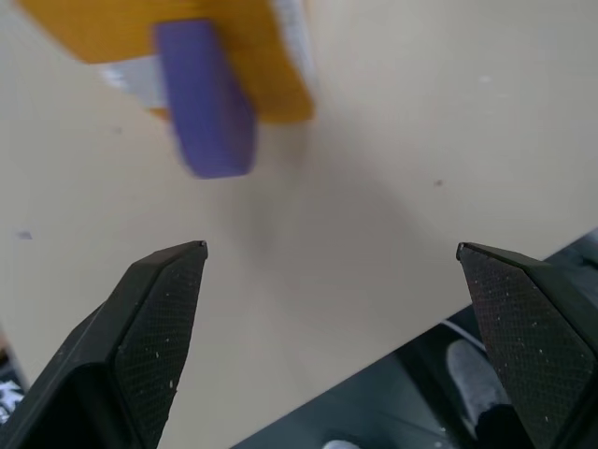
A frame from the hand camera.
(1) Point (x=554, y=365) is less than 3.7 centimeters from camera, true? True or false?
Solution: false
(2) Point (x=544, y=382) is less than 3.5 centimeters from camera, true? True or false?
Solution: false
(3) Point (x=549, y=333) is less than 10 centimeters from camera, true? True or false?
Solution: true
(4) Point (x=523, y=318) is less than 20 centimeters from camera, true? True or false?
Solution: true
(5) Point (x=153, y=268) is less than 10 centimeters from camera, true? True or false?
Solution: true
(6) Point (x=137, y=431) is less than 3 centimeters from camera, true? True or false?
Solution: false
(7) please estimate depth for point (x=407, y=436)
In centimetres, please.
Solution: 100.7 centimeters
